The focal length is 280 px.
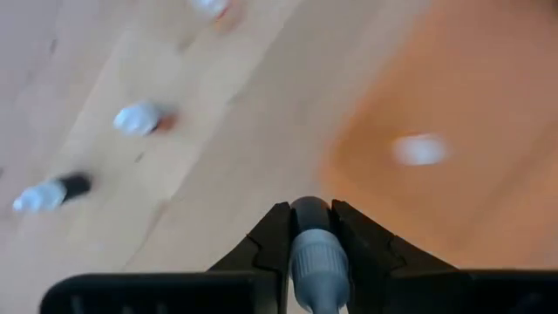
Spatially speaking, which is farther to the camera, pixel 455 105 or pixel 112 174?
pixel 112 174

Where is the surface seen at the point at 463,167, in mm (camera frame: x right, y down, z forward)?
(127, 5, 195)

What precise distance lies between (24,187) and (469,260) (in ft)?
1.137

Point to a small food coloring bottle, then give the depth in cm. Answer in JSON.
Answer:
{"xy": [315, 253], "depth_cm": 7.5}

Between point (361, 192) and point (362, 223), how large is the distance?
4.98 inches

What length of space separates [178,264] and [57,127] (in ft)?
0.457

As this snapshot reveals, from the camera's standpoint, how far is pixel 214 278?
0.114 feet

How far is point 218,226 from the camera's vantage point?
8.53 inches

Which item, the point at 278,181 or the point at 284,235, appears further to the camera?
the point at 278,181

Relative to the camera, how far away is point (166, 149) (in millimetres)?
209

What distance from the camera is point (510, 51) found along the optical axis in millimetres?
180

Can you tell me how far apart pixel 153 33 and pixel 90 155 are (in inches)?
4.08

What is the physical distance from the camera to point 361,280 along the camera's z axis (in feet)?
0.232

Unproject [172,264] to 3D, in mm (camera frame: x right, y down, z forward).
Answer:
(-88, 84, 225)

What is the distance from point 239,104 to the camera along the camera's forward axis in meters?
0.199

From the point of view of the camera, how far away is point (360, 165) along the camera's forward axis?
0.201 metres

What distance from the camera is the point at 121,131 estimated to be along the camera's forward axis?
0.684 feet

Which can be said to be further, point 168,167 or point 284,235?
point 168,167
